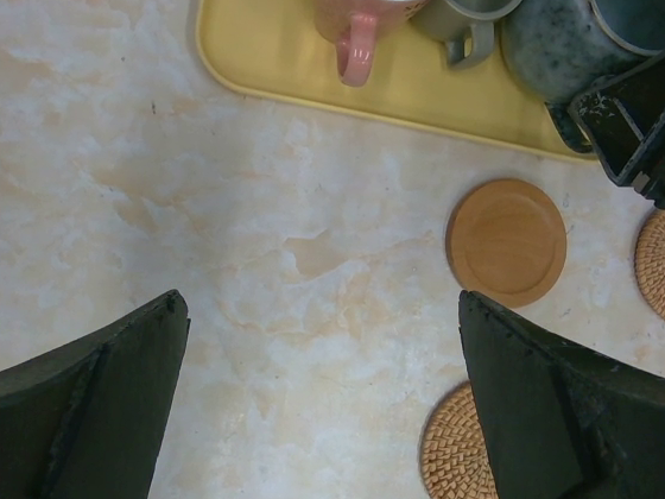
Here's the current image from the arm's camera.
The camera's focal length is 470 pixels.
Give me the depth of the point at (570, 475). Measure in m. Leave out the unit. 0.083
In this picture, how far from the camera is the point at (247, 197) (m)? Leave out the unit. 0.292
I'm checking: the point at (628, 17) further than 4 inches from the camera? yes
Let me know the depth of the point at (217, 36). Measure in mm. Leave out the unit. 285
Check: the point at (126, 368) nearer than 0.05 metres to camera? no
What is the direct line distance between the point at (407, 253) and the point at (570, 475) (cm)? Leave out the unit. 23.4
